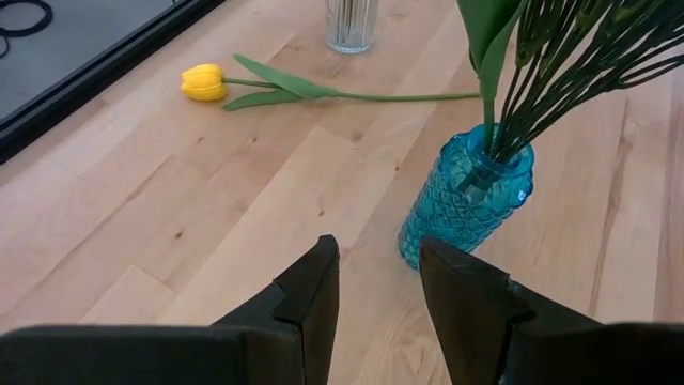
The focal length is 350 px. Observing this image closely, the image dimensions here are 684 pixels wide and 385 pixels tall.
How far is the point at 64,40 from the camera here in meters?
1.557

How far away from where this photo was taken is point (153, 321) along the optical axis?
25.0 cm

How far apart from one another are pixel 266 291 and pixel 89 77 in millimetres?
394

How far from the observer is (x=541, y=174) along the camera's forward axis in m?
0.338

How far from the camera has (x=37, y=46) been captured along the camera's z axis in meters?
1.525

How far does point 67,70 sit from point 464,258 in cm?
192.4

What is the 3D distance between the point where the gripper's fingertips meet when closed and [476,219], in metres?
0.112

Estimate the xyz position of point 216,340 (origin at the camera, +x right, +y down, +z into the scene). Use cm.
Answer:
(-1.3, 1.5, 3.5)

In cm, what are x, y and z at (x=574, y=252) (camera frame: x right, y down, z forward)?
(20.0, 5.0, 29.9)

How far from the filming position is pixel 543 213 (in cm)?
31.7

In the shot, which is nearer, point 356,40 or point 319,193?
point 319,193

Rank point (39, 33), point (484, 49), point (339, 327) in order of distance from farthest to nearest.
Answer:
1. point (39, 33)
2. point (339, 327)
3. point (484, 49)

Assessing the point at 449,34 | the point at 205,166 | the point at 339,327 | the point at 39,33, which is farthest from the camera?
the point at 39,33

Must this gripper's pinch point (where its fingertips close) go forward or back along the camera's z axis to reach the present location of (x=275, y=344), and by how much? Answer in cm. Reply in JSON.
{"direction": "back", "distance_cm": 6.3}

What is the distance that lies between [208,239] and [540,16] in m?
0.262

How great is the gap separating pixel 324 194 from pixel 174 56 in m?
0.245

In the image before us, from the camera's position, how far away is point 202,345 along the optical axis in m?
0.036

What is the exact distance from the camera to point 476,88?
39.2cm

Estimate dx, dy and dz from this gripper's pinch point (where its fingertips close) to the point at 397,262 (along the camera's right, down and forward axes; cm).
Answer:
(3.3, 3.6, 17.5)

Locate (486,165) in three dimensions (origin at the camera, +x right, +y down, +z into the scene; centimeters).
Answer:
(7.4, -1.6, 18.1)

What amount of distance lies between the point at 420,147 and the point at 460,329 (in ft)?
0.935

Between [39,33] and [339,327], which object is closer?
[339,327]

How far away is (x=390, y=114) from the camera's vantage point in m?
0.364

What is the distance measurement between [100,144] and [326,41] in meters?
0.265

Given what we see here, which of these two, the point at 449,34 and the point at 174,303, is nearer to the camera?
the point at 174,303

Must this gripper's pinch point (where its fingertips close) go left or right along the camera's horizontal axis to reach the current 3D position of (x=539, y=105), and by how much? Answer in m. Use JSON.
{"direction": "right", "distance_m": 0.074}

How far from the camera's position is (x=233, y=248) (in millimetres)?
281
